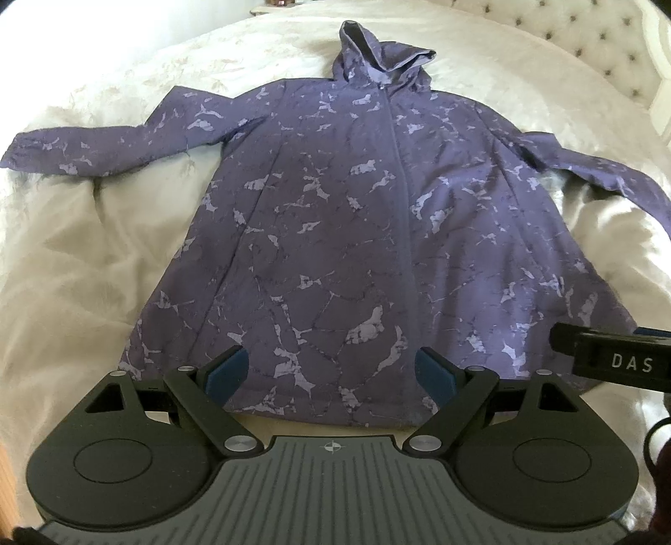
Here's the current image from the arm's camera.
3D dist the cream bed cover at <84, 260> to the purple hooded jacket at <344, 234> (millimetres):
255
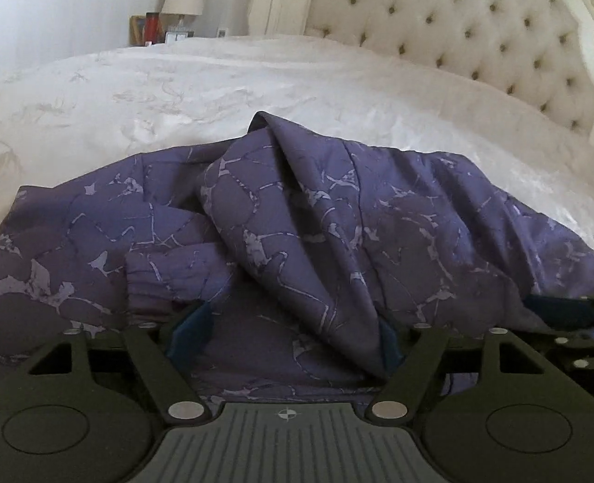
3D dist the spot at <443, 68> to the tufted cream headboard at <451, 14> (millimetres):
225
